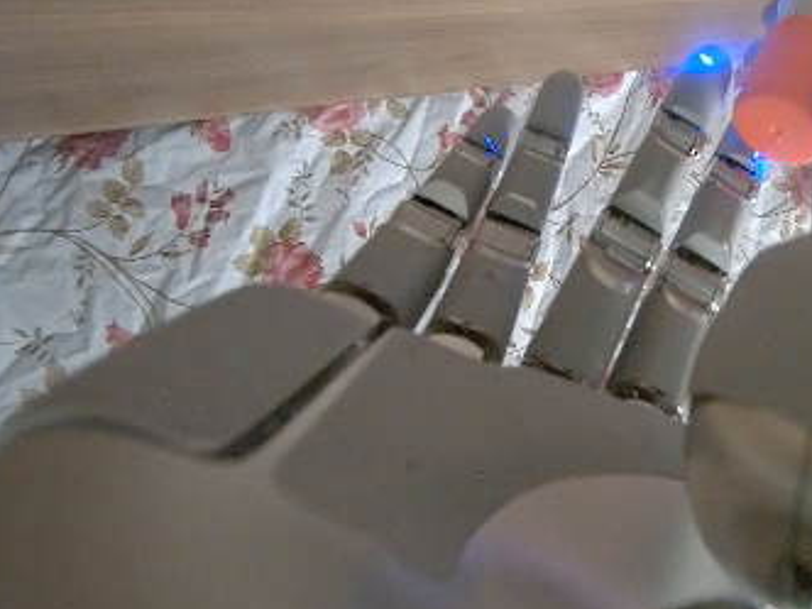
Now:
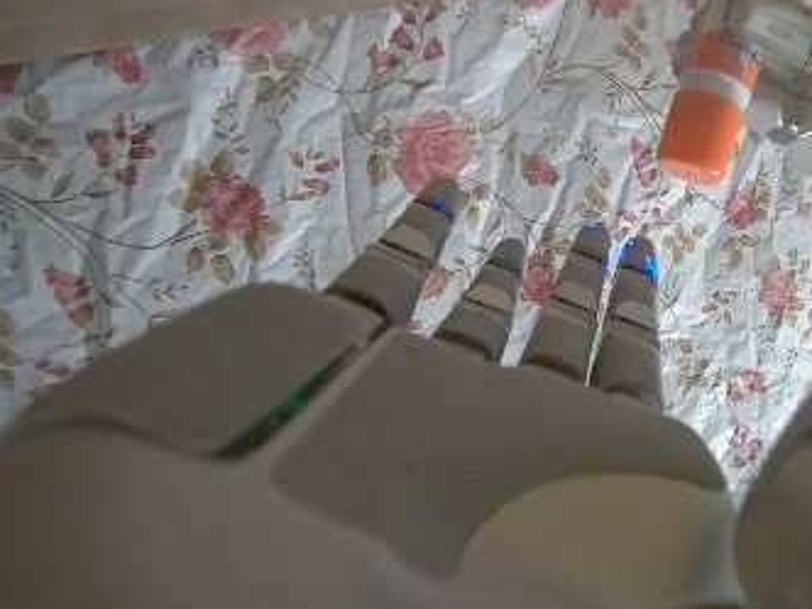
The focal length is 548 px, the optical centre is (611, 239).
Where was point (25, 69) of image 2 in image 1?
[131, 135]
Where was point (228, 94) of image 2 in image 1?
[305, 165]
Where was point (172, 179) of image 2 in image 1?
[240, 243]
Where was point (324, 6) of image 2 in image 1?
[402, 86]
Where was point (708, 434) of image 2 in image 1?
hidden
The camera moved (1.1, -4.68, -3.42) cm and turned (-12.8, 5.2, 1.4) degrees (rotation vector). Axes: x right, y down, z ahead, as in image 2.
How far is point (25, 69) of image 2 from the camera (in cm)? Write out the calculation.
Same point in image 1: (131, 135)
Lens distortion: small, but non-square pixels can throw off triangulation
Estimated depth ≈ 46.4 cm
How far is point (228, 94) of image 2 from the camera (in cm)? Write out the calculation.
Same point in image 1: (305, 165)
Lens distortion: small, but non-square pixels can throw off triangulation
Estimated depth ≈ 51.6 cm
